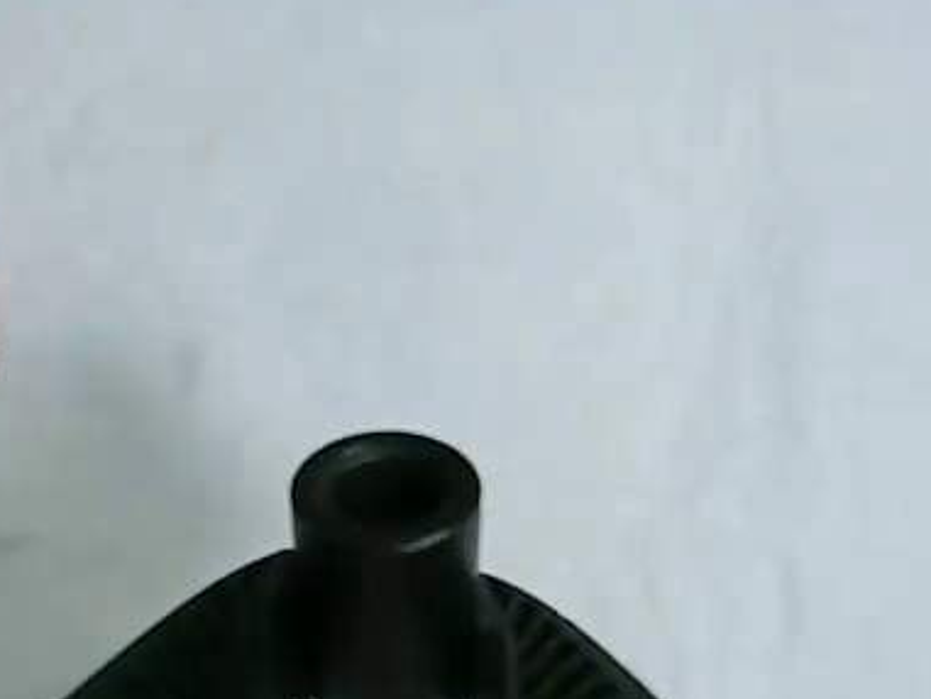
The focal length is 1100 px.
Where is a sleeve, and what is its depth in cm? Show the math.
Location: (389, 585)
Edge pixels: (286, 614), (491, 603)
Apparent span = √((491 − 286)² + (614 − 603)²) = 205 px
Actual span ≈ 2.3 cm
Depth = focal length × actual span ÷ apparent span = 1100 × 2.3 ÷ 205 = 12.3 cm
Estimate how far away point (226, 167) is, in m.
0.186
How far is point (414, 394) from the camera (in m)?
0.182
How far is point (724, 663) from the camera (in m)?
0.178
